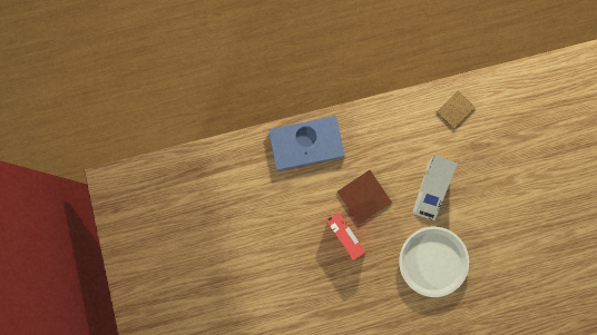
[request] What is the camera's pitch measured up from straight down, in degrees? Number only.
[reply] 9
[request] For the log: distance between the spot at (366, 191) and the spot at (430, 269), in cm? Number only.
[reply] 18.2
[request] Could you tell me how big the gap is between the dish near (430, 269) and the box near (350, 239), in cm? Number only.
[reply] 6.1
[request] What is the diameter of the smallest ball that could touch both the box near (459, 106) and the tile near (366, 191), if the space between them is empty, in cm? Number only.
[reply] 16.6
